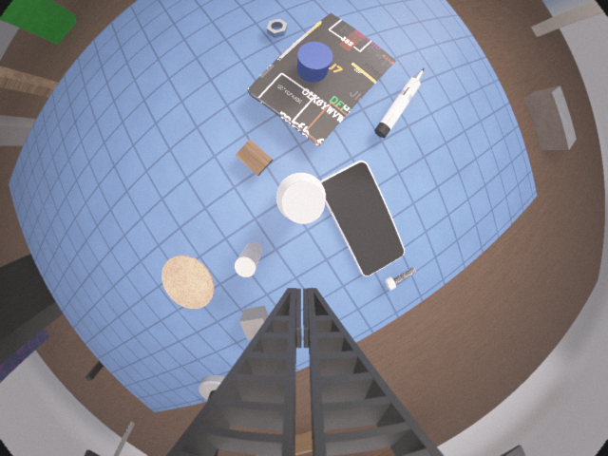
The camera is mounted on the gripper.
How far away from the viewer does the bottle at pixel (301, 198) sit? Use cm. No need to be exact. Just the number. 16
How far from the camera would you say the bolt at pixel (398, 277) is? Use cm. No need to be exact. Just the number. 32
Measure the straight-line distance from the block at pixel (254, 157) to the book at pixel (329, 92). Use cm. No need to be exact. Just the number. 12
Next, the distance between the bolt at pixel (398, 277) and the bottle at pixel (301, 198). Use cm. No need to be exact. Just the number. 23
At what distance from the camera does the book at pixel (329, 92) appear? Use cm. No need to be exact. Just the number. 25
